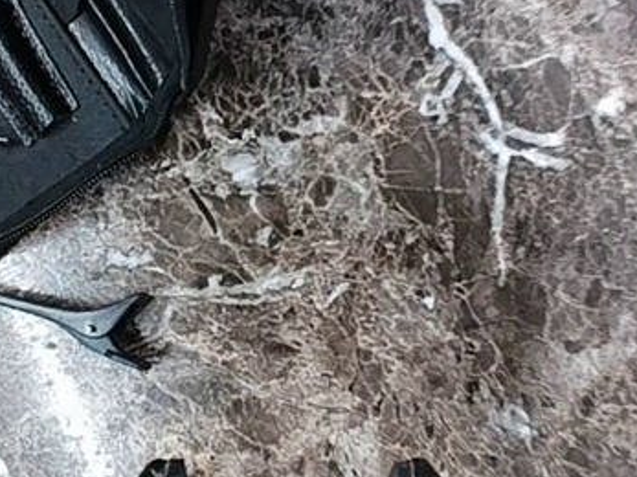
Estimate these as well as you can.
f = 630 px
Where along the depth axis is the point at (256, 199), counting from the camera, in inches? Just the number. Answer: 8.2
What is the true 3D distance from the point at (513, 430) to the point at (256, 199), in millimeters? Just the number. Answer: 122
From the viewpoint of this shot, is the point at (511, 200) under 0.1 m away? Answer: No.
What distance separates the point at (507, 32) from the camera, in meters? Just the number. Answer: 0.213
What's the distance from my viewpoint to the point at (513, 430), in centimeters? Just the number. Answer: 21.2
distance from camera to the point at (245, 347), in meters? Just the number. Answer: 0.209
